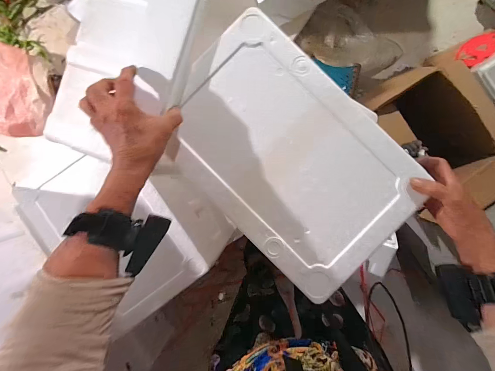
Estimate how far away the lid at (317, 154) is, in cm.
39.6
